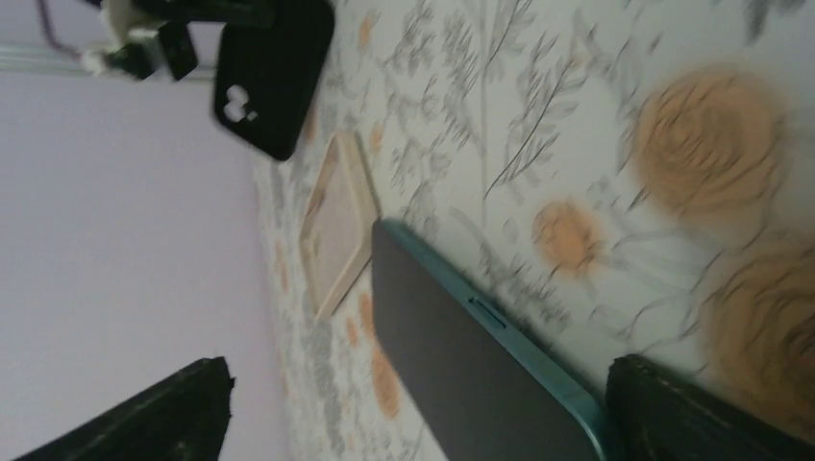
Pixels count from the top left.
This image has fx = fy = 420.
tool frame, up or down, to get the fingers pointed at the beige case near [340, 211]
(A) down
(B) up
A
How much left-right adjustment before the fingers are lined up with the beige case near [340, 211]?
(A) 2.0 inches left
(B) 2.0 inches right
A
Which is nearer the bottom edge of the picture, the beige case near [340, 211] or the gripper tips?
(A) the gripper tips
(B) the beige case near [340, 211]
A
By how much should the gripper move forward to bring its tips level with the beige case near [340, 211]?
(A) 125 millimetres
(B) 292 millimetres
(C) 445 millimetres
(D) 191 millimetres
D
